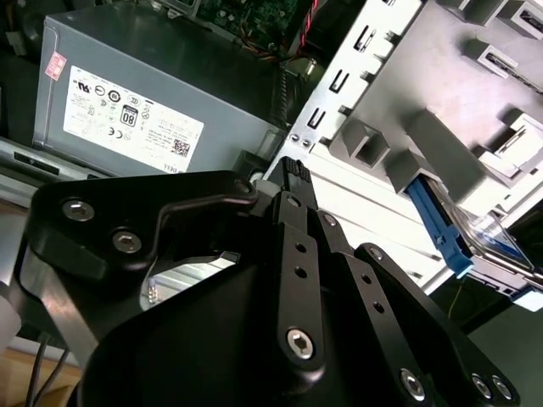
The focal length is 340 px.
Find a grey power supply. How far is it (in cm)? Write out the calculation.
Location: (146, 93)
Opposite edges: (40, 81), (273, 103)
Span in the image = √((273 − 40)² + (103 − 81)²) = 234 px
Actual span ≈ 13.7 cm
Distance = focal length × actual span ÷ span in the image = 340 × 13.7 ÷ 234 = 19.9 cm
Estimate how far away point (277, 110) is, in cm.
22.1
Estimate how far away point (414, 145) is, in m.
0.367
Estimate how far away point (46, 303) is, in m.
0.073
